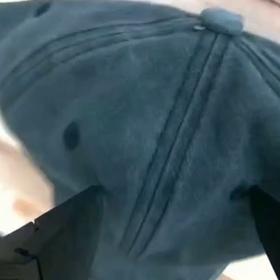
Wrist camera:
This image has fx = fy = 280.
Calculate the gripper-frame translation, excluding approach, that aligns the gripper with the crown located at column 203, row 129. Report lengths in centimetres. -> 0.6 centimetres to the right; 2.7 centimetres up
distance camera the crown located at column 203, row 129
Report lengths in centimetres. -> roughly 9.9 centimetres
